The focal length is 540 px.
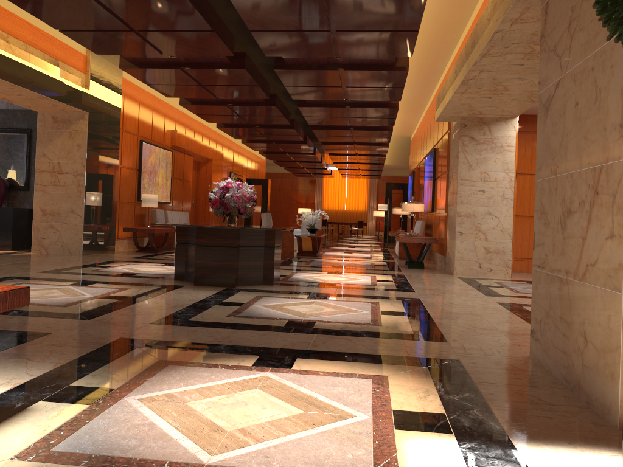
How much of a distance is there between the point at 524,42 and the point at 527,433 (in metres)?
4.30

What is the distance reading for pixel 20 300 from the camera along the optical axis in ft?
7.46

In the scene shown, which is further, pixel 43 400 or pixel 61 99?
pixel 61 99

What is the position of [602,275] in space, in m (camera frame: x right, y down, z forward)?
(1.40, 0.31, 2.59)

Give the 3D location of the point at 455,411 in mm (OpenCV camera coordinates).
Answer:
(671, 934, 2516)

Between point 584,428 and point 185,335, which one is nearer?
point 584,428

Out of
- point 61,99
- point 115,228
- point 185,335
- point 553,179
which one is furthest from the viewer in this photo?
point 115,228

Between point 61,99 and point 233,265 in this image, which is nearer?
point 233,265

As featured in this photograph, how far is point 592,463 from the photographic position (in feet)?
6.62

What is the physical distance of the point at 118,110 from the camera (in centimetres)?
1155

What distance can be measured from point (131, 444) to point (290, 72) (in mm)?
7603

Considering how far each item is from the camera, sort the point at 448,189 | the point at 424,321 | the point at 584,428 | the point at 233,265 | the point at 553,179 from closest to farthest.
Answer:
the point at 584,428, the point at 553,179, the point at 424,321, the point at 233,265, the point at 448,189

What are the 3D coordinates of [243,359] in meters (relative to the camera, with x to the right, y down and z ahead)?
(-0.42, 0.90, 3.29)

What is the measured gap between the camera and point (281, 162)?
2358 centimetres

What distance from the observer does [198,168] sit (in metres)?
18.2

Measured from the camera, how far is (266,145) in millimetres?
18003

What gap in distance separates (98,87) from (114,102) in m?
0.69

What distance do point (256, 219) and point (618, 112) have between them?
24151mm

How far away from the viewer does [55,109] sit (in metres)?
10.1

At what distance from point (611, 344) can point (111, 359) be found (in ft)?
8.75

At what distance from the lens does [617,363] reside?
2401mm

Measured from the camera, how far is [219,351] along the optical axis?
3457 mm

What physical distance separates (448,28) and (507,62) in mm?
3304
